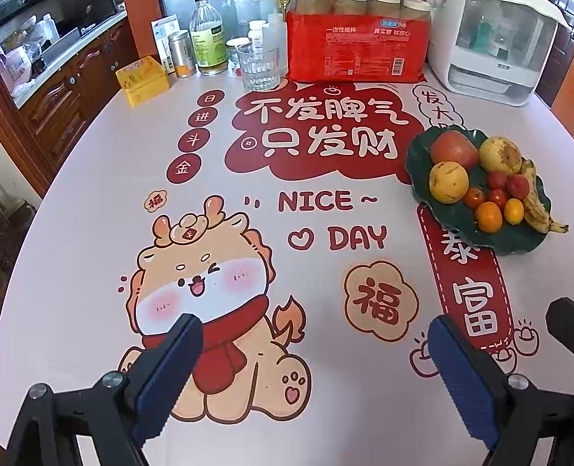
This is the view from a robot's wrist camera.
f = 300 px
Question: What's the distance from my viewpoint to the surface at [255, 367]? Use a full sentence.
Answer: Seen from the camera, the surface at [255, 367] lies at a depth of 0.264 metres.

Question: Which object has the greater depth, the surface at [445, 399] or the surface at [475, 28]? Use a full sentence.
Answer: As for the surface at [445, 399] and the surface at [475, 28], the farther away is the surface at [475, 28].

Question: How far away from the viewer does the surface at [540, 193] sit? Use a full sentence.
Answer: In this image, the depth of the surface at [540, 193] is roughly 0.329 metres.

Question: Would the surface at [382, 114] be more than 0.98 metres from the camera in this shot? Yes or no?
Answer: No

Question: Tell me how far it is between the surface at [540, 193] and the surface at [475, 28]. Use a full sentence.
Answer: A string stretched from the surface at [540, 193] to the surface at [475, 28] would measure 0.345 metres.

